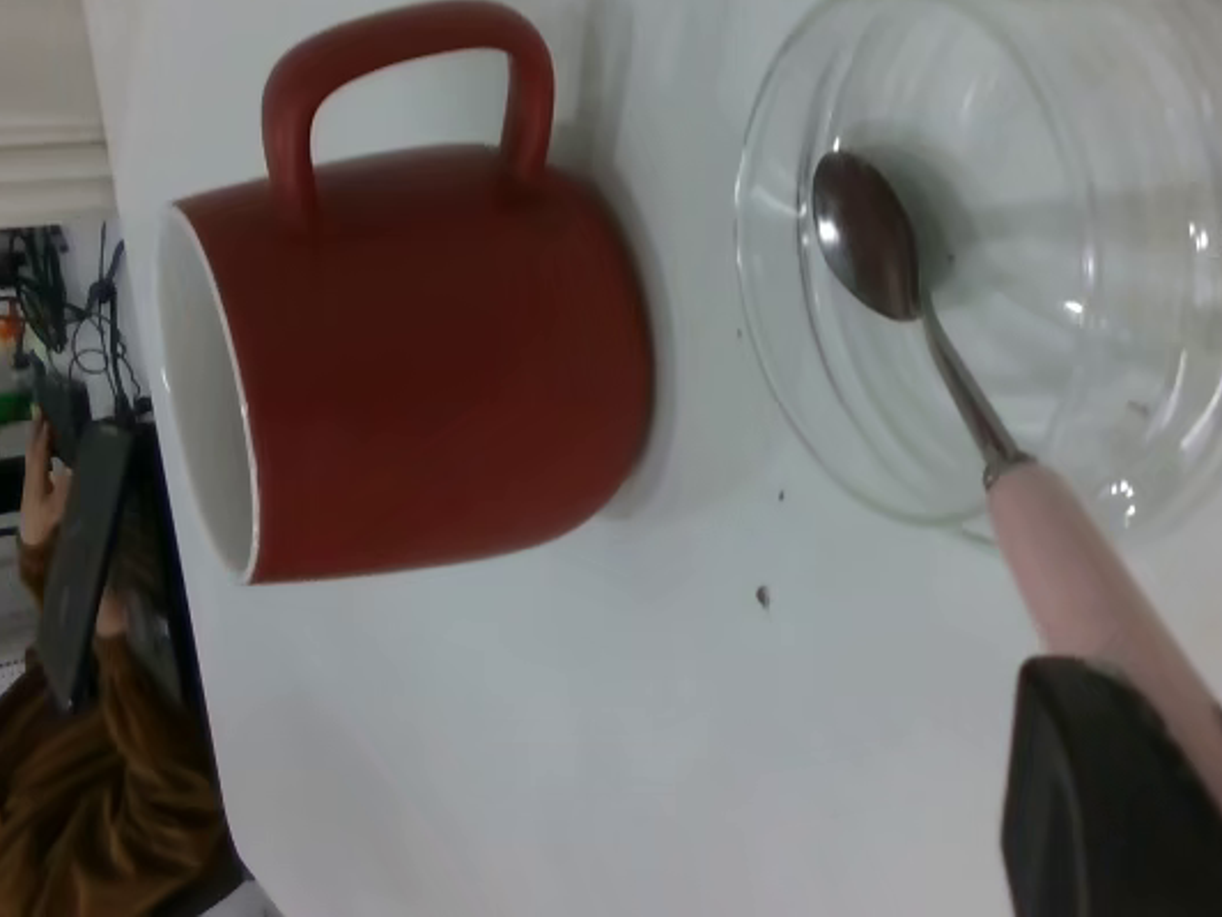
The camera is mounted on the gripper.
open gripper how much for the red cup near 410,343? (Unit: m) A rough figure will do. Looks like 0.11m.
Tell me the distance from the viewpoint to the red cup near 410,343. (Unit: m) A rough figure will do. Somewhere near 0.27m.
